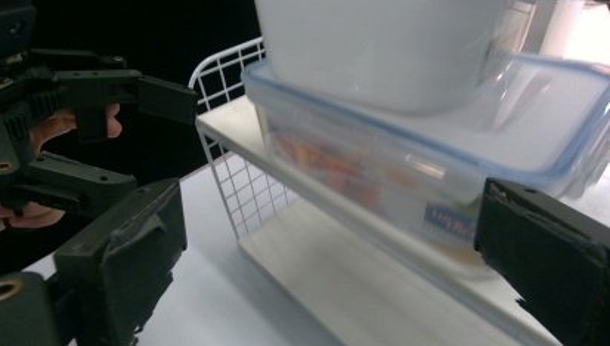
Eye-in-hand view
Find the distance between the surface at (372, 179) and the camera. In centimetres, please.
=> about 16.9 cm
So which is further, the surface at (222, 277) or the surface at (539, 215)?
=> the surface at (222, 277)
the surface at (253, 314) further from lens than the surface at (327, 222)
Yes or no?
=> no
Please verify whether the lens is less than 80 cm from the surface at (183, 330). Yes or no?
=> yes
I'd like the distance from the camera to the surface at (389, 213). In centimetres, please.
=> about 17.4 cm
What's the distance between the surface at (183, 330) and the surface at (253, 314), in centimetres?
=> about 8.0 cm
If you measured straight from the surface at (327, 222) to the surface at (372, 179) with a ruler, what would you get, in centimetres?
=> about 27.9 cm
